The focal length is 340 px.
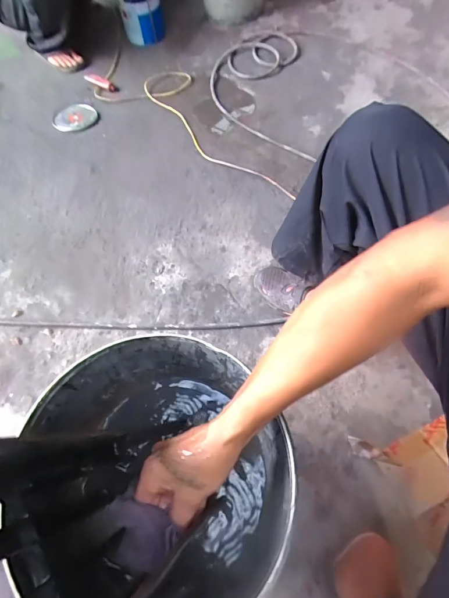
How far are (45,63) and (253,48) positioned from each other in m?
0.824

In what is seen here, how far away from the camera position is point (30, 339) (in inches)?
32.07

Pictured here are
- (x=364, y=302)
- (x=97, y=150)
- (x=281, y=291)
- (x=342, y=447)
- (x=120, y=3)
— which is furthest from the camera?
(x=120, y=3)

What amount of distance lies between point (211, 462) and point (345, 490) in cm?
47.1

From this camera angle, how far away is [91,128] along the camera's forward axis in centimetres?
117.2

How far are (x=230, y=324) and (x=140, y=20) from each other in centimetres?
128.1

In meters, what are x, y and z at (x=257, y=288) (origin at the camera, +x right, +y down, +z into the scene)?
(0.086, -0.026, 0.865)

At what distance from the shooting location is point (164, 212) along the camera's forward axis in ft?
3.258

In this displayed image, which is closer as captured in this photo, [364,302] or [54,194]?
[364,302]

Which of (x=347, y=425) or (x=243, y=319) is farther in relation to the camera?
(x=243, y=319)

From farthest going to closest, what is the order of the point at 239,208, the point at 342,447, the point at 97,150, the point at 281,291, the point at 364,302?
the point at 97,150
the point at 239,208
the point at 281,291
the point at 342,447
the point at 364,302

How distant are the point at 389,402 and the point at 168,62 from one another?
1366 mm

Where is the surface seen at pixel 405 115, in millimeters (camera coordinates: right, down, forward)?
(211, -214, 392)

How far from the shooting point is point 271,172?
1076 millimetres

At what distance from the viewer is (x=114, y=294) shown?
33.96 inches

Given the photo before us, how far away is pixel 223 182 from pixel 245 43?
2.397ft

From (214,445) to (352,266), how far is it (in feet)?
0.731

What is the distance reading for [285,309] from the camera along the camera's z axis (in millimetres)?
807

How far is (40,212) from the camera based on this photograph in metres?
0.997

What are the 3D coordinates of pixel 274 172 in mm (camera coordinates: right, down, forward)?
(159, -404, 1072)

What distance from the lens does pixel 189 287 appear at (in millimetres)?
883

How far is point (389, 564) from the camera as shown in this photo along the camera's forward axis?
0.546m

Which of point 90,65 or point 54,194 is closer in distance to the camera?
point 54,194
